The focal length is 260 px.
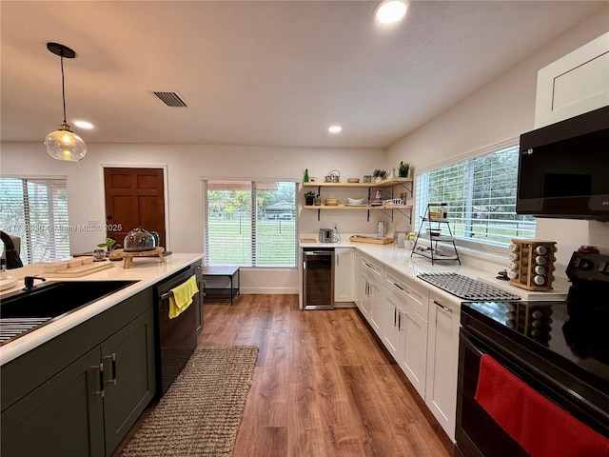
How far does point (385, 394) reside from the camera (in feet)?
6.52

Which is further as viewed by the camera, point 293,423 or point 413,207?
point 413,207

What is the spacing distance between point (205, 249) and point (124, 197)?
152 cm

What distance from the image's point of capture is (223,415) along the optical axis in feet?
5.78

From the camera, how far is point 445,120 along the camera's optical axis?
105 inches

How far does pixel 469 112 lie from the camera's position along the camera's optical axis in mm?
2311

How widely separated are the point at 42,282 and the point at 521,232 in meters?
3.19

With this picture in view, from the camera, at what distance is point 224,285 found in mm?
4266

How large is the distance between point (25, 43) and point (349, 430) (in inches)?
127

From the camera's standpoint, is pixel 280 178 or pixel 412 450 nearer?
pixel 412 450

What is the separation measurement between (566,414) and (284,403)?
1.63 m

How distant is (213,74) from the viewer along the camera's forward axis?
6.63 ft

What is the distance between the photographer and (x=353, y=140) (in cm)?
385

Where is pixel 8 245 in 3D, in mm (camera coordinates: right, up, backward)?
(-2487, -140, -2172)

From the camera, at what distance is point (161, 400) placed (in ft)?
6.17

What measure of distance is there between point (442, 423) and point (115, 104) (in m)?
3.80

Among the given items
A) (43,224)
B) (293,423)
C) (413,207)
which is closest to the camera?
(293,423)

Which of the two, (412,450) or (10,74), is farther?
(10,74)

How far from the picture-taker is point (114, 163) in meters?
4.09

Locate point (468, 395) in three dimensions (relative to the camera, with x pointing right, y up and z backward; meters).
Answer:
(0.79, -0.80, -1.24)

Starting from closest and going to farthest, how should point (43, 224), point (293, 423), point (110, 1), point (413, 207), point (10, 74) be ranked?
point (110, 1), point (293, 423), point (10, 74), point (413, 207), point (43, 224)

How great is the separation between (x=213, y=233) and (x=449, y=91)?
12.3 feet

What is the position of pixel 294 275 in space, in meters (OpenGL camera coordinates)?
(-0.17, -0.80, -4.42)
